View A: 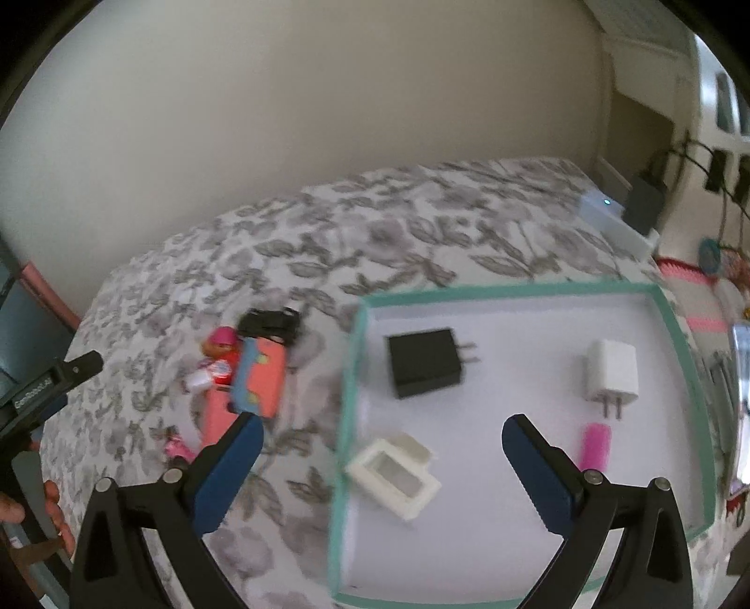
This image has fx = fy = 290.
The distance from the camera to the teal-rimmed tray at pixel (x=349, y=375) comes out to 20.6cm.
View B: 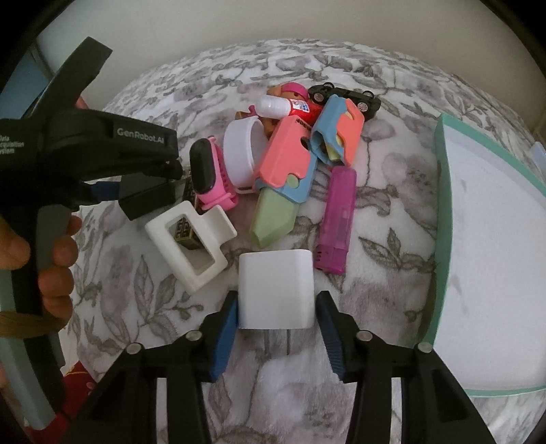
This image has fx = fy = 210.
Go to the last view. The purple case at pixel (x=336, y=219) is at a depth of 13.2cm.
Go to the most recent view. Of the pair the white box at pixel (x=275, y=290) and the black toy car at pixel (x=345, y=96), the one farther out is the black toy car.
